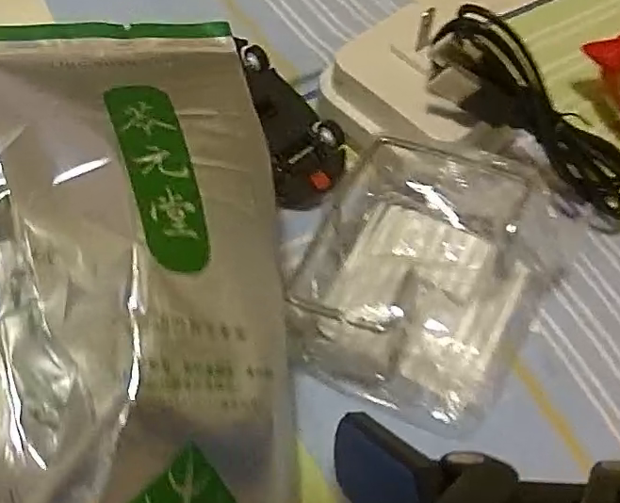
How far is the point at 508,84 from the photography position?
8.24 inches

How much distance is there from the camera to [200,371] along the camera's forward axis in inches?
5.89

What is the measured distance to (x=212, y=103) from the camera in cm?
19.1

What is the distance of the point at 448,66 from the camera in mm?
210

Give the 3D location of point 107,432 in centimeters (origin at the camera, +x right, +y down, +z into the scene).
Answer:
(-4.1, 3.8, 13.9)

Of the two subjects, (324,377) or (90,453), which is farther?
(324,377)

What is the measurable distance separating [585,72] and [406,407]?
0.579 feet

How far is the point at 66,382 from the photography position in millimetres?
150

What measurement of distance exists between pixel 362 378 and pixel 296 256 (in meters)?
0.045

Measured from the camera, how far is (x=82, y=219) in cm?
15.7

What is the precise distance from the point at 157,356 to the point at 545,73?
215 mm

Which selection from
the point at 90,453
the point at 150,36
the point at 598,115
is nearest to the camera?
the point at 90,453

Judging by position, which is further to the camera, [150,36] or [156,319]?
[150,36]

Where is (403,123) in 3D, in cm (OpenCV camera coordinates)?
(3.1, -4.1, 22.7)

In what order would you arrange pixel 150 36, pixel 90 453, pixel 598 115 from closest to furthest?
1. pixel 90 453
2. pixel 150 36
3. pixel 598 115

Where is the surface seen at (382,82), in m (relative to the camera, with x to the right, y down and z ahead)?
(0.025, -0.056, 0.231)

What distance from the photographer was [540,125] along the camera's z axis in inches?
8.61

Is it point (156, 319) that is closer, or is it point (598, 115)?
point (156, 319)

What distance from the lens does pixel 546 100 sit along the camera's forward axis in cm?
21.6

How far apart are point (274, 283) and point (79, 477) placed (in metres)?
0.068

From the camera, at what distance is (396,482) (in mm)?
120

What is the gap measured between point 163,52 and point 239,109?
0.028 m

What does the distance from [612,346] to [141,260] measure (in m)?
0.158
